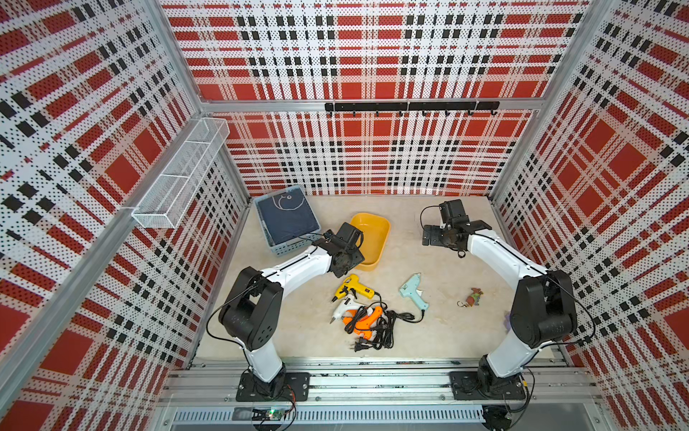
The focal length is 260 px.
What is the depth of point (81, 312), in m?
0.536
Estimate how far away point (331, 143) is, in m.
1.073
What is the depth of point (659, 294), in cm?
59.0
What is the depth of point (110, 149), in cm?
60.1
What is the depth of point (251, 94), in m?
0.900
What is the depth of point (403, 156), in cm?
112.1
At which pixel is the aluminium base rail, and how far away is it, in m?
(342, 392), 0.742 m
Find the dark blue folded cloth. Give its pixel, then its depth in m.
(286, 216), 1.082 m
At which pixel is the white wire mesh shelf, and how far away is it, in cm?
(164, 205), 69.5 cm
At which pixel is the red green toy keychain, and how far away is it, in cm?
(473, 299), 90.4 cm
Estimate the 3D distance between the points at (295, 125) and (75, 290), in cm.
76.3
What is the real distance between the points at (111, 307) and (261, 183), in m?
0.742
